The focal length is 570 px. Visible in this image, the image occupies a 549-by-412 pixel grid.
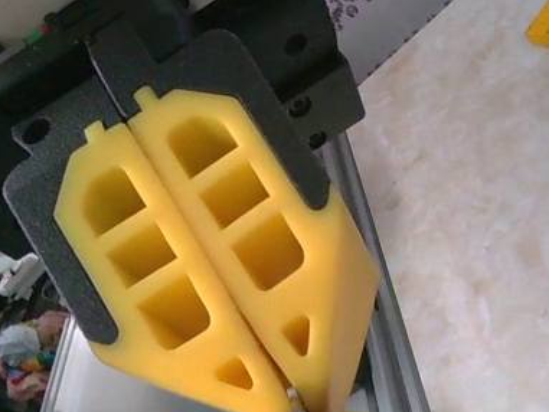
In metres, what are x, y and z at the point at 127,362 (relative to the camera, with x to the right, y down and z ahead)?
(-0.025, 0.027, 0.096)

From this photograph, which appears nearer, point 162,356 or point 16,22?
point 162,356

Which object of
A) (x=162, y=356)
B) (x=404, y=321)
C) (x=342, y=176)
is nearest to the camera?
(x=162, y=356)

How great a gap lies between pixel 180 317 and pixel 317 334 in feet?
0.086

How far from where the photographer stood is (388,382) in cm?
36.7

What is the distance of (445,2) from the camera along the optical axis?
0.641 metres

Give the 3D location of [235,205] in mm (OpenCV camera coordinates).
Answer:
(-7, 0, 104)

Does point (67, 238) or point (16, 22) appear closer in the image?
point (67, 238)

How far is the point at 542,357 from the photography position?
29.9 centimetres

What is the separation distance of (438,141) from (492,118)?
50 millimetres

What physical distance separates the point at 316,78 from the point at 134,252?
2.85 inches

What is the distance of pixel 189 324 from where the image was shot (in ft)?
0.344

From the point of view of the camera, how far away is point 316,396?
9.2 cm

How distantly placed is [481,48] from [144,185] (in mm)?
465

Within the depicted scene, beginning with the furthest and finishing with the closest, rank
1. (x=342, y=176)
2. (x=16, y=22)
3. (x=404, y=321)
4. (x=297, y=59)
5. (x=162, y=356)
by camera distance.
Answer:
(x=342, y=176)
(x=404, y=321)
(x=297, y=59)
(x=16, y=22)
(x=162, y=356)

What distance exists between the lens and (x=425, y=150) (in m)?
0.478

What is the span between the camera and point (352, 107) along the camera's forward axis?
0.160m

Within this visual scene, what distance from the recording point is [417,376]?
355 millimetres

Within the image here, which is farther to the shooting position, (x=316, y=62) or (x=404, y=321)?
(x=404, y=321)

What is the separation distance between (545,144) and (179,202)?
0.349 metres

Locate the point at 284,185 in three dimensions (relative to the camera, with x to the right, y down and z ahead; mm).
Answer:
(2, -4, 98)

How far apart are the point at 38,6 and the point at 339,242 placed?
8.3 cm

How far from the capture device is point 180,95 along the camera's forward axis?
0.105 meters
